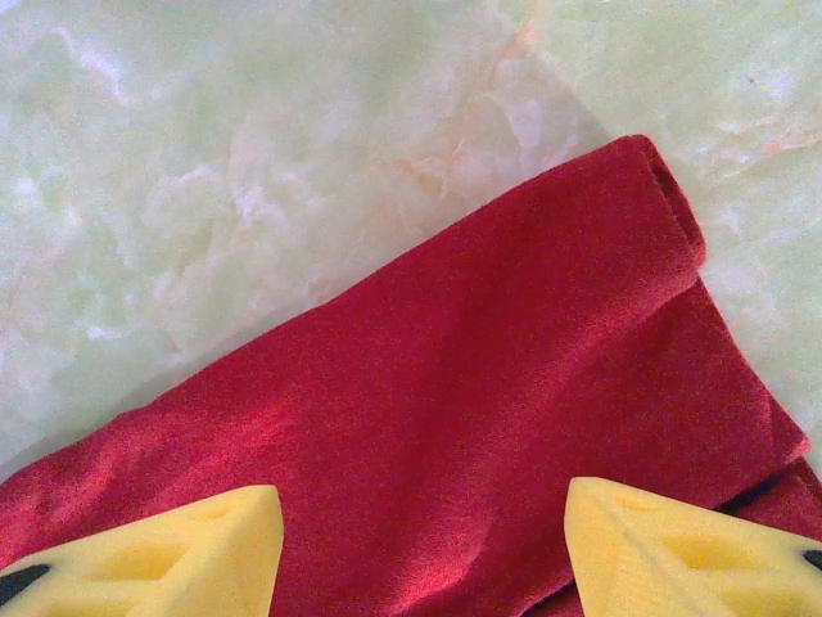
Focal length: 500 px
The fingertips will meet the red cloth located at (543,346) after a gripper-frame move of 34 mm right, 5 mm up and 52 mm forward.
